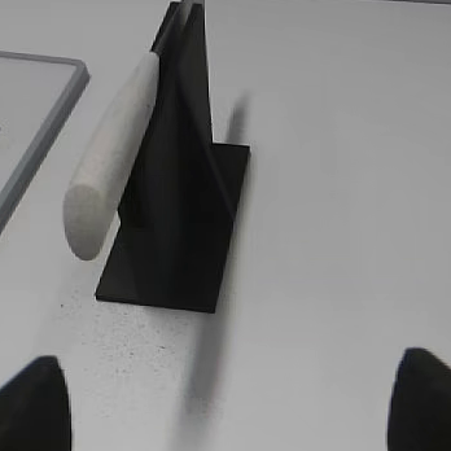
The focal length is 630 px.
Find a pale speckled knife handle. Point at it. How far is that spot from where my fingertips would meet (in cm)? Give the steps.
Where the fingertips would meet: pixel (233, 403), depth: about 12.1 cm
Pale speckled knife handle: pixel (103, 171), depth: about 26.4 cm
Ahead = object depth - fingertip depth = 26.4 - 12.1 = 14.3 cm
Right of the fingertips: about -5.6 cm
Down from the fingertips: about -6.6 cm
Straight-line distance = sqrt(ahead^2 + right^2 + down^2) = sqrt(14.3^2 + (-5.6)^2 + (-6.6)^2) = 16.7 cm
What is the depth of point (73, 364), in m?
0.38
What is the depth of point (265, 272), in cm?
41.7
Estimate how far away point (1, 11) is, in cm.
62.5
